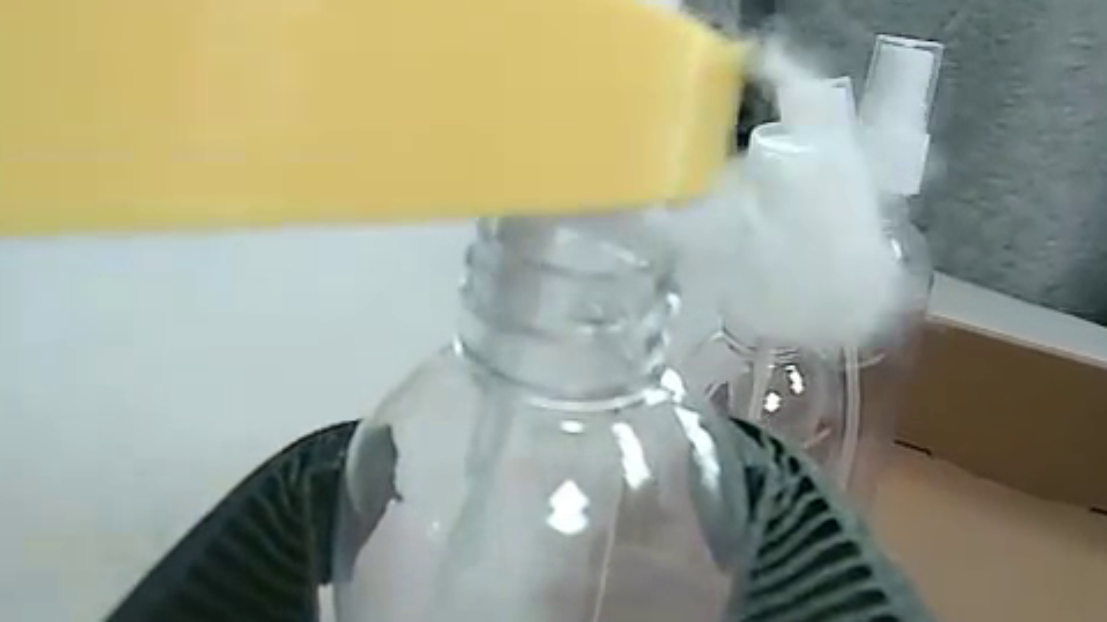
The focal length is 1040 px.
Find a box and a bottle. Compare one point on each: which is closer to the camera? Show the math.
Box: at (1078, 505), depth ≈ 34.9 cm
Bottle: at (544, 516), depth ≈ 10.3 cm
Compare the depths: 10.3 < 34.9
Closer: bottle
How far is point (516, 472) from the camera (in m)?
0.102
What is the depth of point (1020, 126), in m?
0.443
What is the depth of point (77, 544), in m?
0.300
